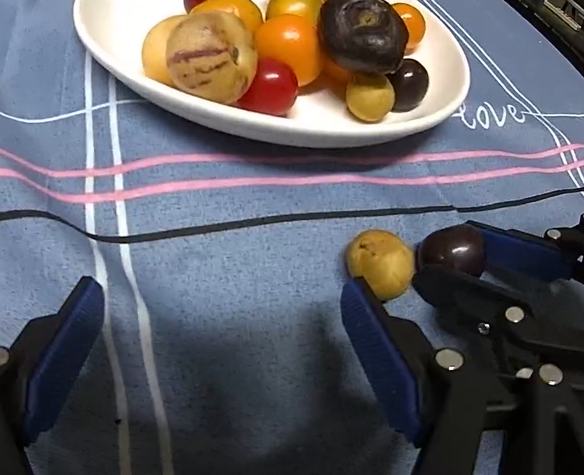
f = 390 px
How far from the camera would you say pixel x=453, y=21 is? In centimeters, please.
31.0

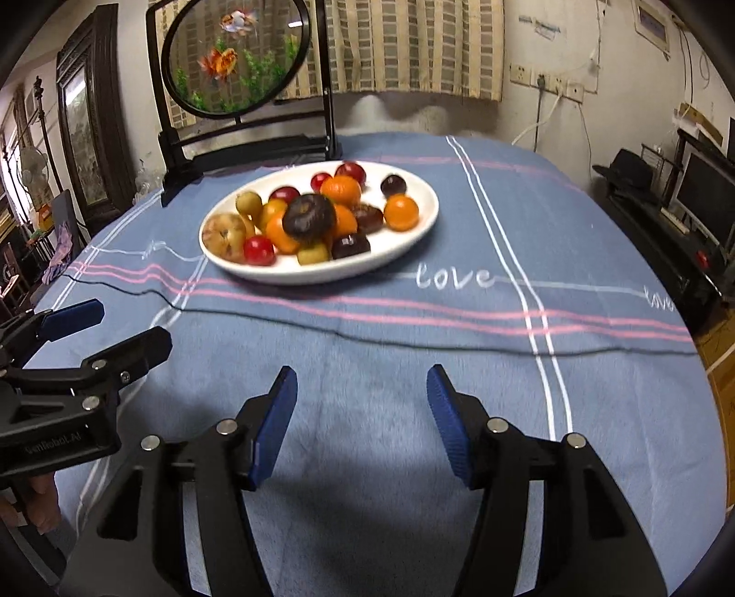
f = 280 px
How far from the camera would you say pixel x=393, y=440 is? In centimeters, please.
14.1

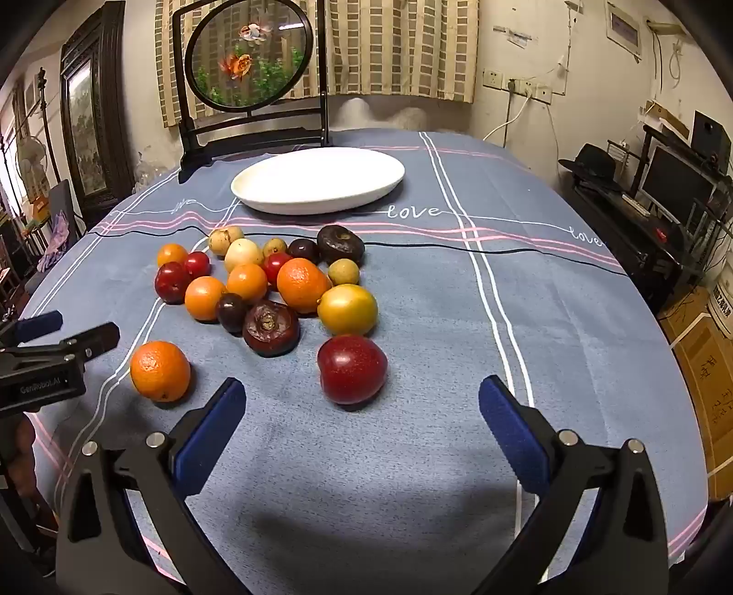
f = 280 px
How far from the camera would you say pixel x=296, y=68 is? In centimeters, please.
42.0

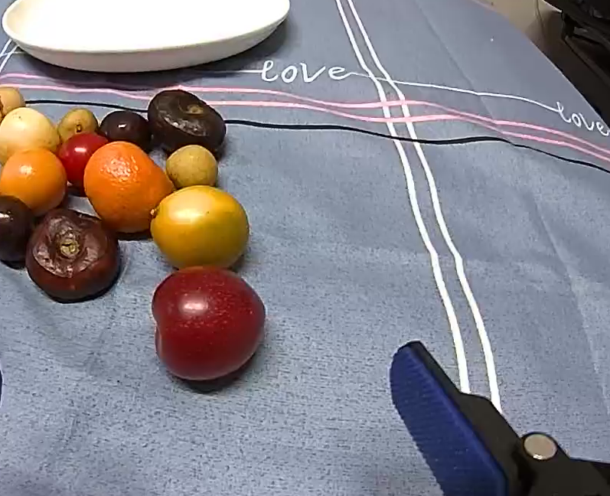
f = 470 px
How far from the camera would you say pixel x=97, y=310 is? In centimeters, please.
17.9

